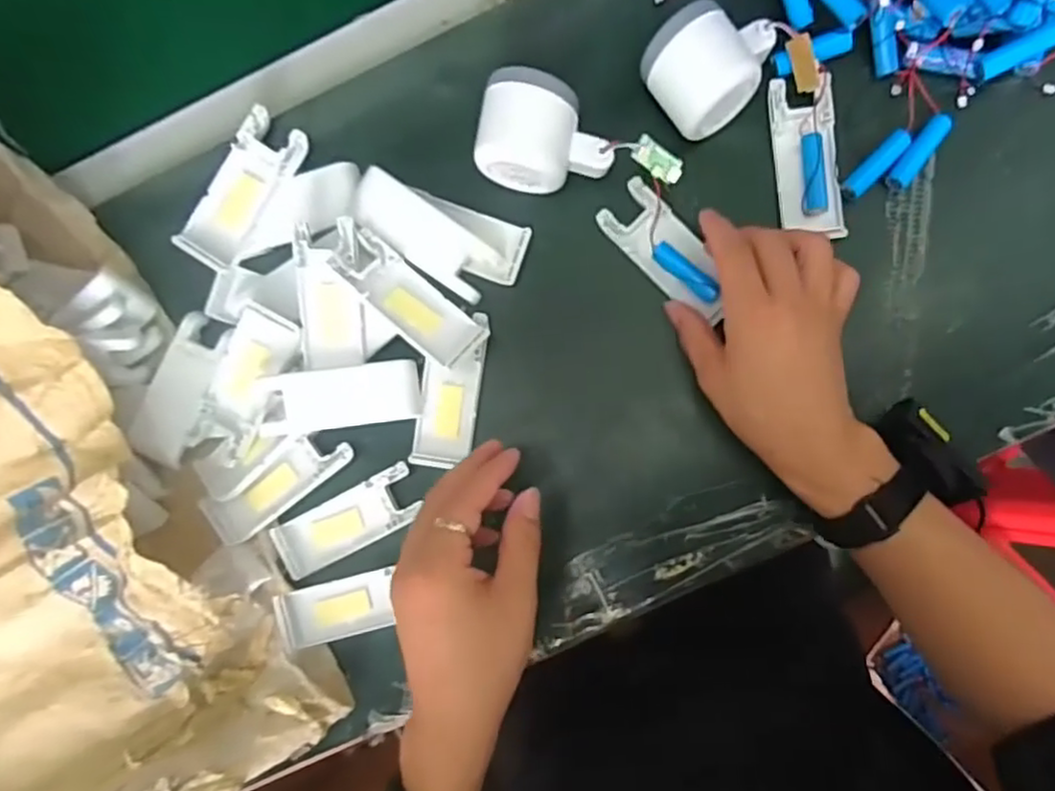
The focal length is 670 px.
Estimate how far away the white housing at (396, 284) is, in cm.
42.7
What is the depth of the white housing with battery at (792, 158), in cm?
43.1
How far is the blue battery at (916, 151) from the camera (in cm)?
42.5
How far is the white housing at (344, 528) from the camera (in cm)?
45.5
